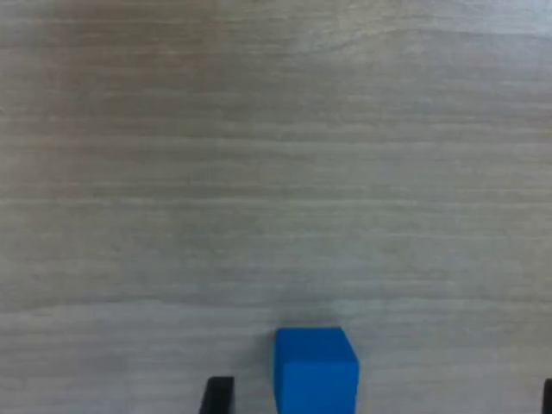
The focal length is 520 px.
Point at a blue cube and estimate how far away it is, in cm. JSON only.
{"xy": [316, 368], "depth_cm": 17.7}
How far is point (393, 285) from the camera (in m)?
0.20
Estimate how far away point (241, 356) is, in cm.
20.2
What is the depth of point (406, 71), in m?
0.18
